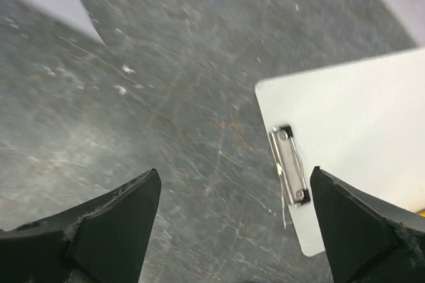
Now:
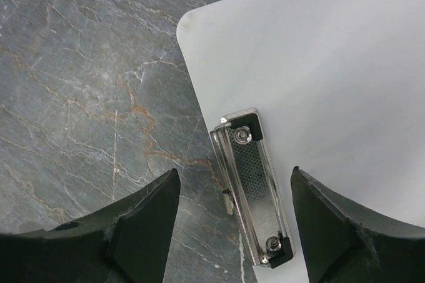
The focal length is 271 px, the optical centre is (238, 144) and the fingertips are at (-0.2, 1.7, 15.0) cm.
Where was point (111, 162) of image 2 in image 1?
[218, 148]
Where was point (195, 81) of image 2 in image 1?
[262, 110]
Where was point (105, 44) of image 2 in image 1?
[221, 91]
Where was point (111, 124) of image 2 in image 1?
[220, 128]
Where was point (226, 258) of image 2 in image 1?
[275, 206]
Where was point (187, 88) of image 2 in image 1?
[258, 113]
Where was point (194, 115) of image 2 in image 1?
[260, 126]
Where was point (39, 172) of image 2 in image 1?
[179, 152]
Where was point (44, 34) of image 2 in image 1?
[194, 85]
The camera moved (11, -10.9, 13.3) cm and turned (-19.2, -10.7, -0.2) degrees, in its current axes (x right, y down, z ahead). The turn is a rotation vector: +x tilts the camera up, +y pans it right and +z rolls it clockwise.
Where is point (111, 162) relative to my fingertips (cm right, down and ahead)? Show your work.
In image 1: (218, 148)
Lens distortion: small
With the camera's turn undone = (218, 148) rotated by (19.2, 10.7, 0.2) degrees = (270, 54)
Parallax in x = 270 - 111 = 159 px
Pixels from centre = 270 - 238 = 32 px
Depth = (focal length * move right - pixels from centre * move ahead) / parallax = (271 * 11 - 32 * 13.3) / 159 = (2981 - 425.6) / 159 = 2555.4 / 159 = 16.1 cm
Right of the camera = (x - centre x) * depth / focal length = (111 - 238) * 16.1 / 271 = -7.5 cm
Down from the camera = (y - centre y) * depth / focal length = (162 - 144) * 16.1 / 271 = 1.1 cm
From the fingertips = (right, down, depth) - fingertips = (-7.5, 1.1, 16.1) - (-0.2, 1.7, 15.0) = (-7.3, -0.6, 1.1) cm
Between the fingers? no
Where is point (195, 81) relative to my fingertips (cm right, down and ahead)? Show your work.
In image 1: (262, 110)
Lens distortion: small
With the camera's turn undone = (262, 110) rotated by (19.2, 10.7, 0.2) degrees = (321, 6)
Parallax in x = 321 - 195 = 126 px
Pixels from centre = 321 - 238 = 83 px
Depth = (focal length * move right - pixels from centre * move ahead) / parallax = (271 * 11 - 83 * 13.3) / 126 = (2981 - 1103.9) / 126 = 1877.1 / 126 = 14.9 cm
Right of the camera = (x - centre x) * depth / focal length = (195 - 238) * 14.9 / 271 = -2.4 cm
Down from the camera = (y - centre y) * depth / focal length = (81 - 144) * 14.9 / 271 = -3.5 cm
From the fingertips = (right, down, depth) - fingertips = (-2.4, -3.5, 14.9) - (-0.2, 1.7, 15.0) = (-2.2, -5.2, -0.1) cm
Between the fingers? no
